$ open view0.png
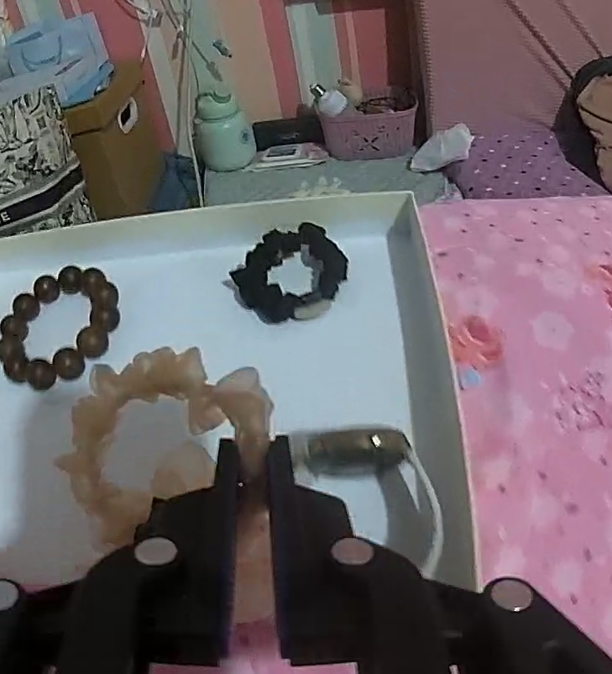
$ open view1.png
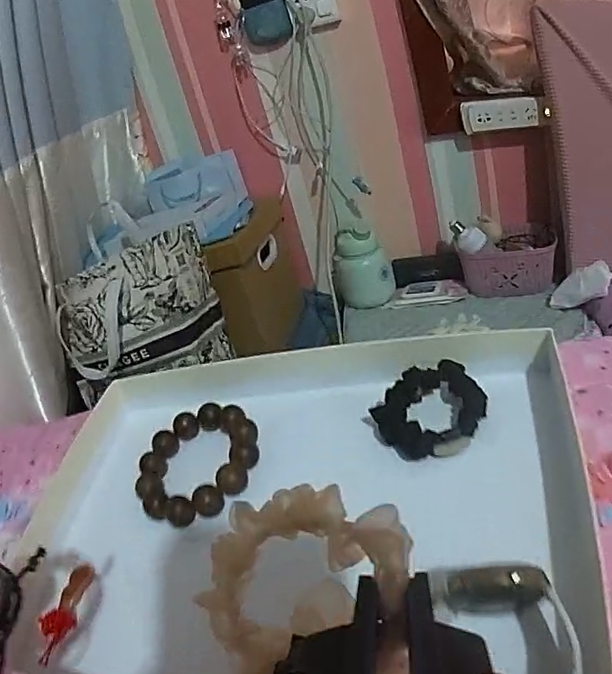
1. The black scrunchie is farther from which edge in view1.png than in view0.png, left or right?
left
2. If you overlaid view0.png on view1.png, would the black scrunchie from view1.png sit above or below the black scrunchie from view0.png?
below
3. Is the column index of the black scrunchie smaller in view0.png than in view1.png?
yes
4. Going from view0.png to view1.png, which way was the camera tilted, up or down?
up
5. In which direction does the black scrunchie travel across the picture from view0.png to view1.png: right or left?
right
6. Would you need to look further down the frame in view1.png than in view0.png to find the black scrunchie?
yes
